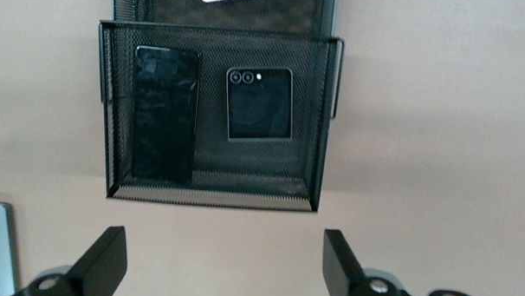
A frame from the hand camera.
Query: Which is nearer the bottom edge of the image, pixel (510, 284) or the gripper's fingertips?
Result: Pixel (510, 284)
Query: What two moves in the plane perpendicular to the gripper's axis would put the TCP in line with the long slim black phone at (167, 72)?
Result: Left: 77 mm, then up: 82 mm
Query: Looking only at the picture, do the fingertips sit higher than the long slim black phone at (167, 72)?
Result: No
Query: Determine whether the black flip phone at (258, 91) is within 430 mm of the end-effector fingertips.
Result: Yes
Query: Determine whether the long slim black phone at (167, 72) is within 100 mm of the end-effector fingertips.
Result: No
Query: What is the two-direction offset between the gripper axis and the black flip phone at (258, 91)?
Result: Right: 22 mm, then up: 61 mm
